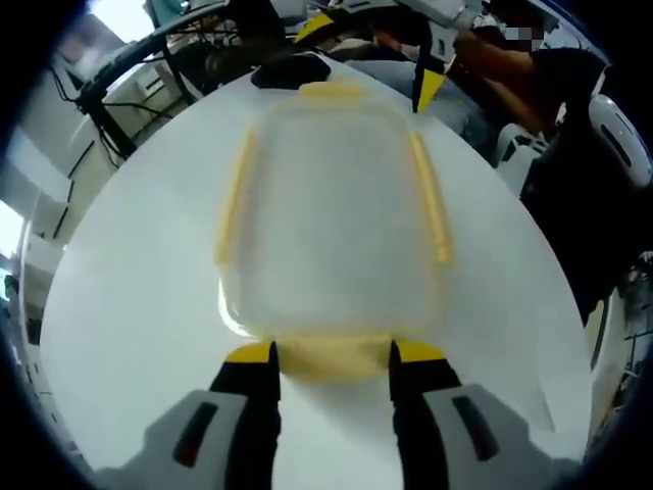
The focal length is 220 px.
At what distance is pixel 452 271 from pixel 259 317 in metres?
0.136

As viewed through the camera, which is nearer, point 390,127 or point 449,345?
point 449,345

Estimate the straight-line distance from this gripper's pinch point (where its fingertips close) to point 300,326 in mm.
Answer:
16

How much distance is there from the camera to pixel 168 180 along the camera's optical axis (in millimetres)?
169

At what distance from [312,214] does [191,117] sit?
232mm

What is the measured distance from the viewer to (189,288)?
5.29 inches

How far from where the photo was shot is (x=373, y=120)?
0.182 meters

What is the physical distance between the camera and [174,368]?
0.114 m

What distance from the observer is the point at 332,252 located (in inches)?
5.54

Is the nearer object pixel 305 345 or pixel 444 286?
pixel 305 345

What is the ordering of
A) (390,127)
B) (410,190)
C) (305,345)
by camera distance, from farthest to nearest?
(390,127) > (410,190) > (305,345)

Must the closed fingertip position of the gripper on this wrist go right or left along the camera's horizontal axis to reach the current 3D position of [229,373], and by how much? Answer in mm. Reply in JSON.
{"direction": "left", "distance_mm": 41}

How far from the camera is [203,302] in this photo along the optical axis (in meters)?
0.131

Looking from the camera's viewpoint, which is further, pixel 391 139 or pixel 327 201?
pixel 391 139

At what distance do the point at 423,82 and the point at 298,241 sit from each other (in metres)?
0.174

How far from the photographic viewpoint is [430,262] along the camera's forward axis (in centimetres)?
13.7

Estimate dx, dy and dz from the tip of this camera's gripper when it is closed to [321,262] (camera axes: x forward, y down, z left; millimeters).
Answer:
(14, -38, 3)

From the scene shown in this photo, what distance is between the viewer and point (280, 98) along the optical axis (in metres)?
0.200

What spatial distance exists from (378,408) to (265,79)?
345 millimetres

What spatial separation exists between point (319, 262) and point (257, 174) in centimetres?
9.1

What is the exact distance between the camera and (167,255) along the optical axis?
5.63 inches

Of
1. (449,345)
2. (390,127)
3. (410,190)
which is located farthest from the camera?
(390,127)

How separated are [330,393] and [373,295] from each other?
7.1cm

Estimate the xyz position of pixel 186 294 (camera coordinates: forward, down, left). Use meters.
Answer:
(0.133, 0.038, 0.110)

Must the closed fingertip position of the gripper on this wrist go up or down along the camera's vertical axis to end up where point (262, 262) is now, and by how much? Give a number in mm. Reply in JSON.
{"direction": "up", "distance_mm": 38}

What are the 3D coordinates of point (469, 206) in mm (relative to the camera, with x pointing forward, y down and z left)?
(151, -31, -117)

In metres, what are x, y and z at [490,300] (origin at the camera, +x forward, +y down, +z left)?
(0.126, 0.043, -0.122)
